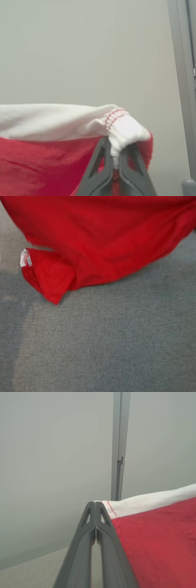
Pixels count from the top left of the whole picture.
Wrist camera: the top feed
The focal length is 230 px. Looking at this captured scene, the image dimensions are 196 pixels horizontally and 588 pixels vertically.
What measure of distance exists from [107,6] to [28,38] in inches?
10.31

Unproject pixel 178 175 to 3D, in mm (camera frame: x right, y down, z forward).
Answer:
(216, 209, 578)

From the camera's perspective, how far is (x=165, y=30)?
49.7cm

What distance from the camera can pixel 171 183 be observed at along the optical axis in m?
0.595

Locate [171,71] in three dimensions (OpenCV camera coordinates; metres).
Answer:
(0.167, -0.059, 0.515)

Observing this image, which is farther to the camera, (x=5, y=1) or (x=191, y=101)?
(x=5, y=1)

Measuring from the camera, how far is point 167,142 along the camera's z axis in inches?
22.33

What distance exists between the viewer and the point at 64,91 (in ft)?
2.224

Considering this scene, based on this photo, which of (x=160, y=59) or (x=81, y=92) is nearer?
(x=160, y=59)

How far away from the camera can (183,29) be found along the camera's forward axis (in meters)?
0.482

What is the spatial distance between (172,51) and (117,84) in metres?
0.159

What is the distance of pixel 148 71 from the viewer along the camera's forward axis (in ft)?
1.772

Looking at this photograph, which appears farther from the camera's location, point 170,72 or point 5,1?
point 5,1

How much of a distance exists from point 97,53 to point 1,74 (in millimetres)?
367

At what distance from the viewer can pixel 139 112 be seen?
580mm

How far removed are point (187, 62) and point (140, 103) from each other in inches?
5.81

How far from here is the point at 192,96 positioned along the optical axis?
512mm

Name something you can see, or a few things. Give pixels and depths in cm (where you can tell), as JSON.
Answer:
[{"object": "waistband", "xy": [123, 127]}, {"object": "metal post", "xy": [192, 77], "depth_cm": 50.2}]
